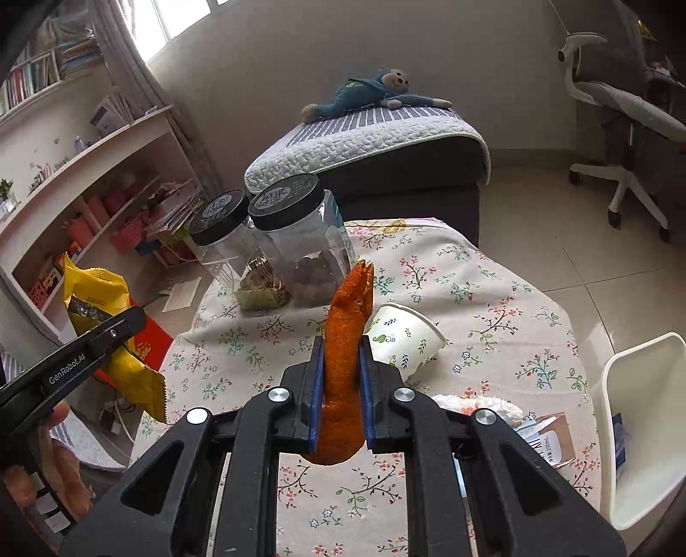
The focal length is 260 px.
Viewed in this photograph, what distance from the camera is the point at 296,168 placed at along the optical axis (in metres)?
0.545

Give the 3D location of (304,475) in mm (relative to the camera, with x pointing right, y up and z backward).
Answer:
(-39, -196, -210)

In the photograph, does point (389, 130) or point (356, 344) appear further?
point (389, 130)

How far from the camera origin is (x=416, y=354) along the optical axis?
0.233 meters

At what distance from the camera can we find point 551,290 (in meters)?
0.525

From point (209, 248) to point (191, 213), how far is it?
3.111 ft

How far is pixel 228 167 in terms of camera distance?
117.8cm

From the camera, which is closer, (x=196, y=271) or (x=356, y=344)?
(x=356, y=344)

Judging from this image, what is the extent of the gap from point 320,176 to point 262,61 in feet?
2.591

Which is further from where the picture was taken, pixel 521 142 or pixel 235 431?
pixel 521 142

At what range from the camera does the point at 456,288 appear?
0.300 metres

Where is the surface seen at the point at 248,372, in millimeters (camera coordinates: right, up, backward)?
(-125, -122, -316)

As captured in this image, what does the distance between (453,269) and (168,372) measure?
0.472 m

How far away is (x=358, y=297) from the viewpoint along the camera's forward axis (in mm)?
110

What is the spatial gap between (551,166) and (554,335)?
118.3 centimetres

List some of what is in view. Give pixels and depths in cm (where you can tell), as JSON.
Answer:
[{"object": "round desk", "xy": [493, 300], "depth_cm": 28.8}, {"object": "white bin", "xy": [643, 428]}, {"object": "tipped paper cup", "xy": [405, 338], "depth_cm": 23.8}, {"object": "orange peel", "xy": [344, 342], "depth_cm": 10.5}, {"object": "small carton", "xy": [544, 439]}, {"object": "crumpled tissue", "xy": [475, 405]}]

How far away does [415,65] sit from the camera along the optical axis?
29.88 inches

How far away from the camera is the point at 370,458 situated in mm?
209
